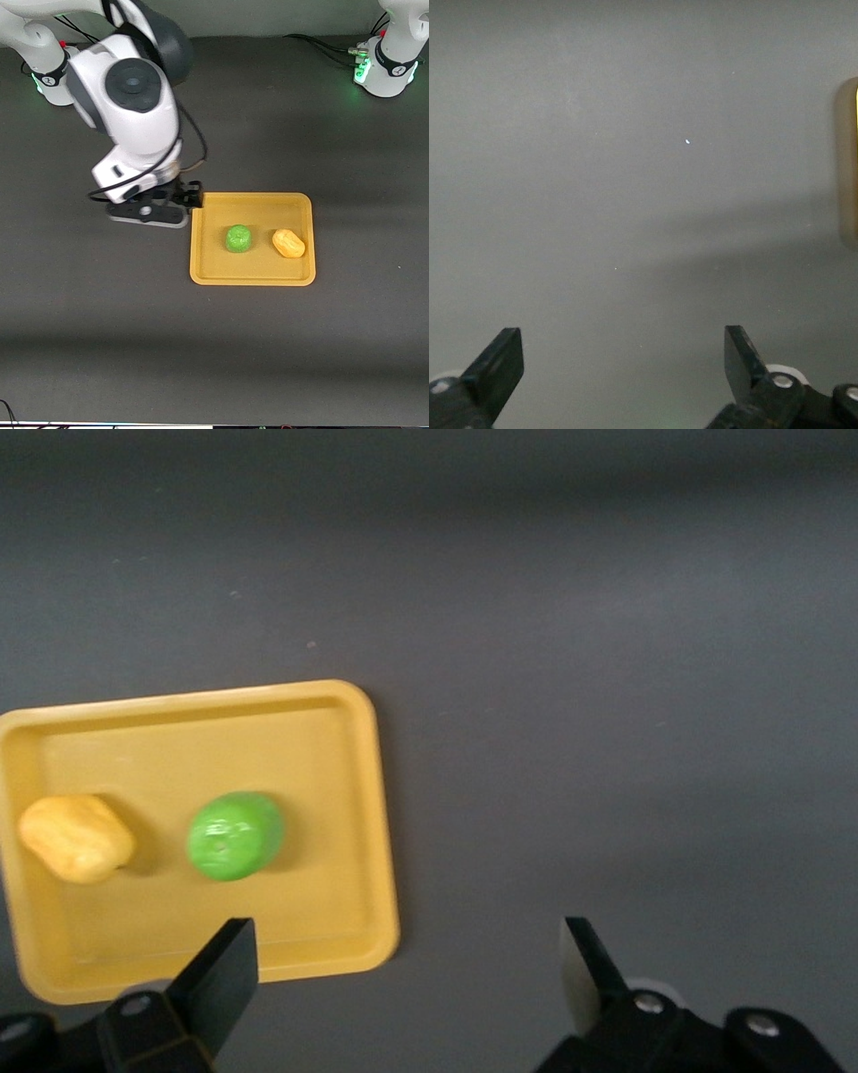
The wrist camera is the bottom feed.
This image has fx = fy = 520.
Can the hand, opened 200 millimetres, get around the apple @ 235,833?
Yes
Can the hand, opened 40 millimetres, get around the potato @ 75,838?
No
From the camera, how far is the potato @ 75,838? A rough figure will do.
About 418 millimetres
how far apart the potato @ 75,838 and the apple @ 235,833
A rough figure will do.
About 131 millimetres
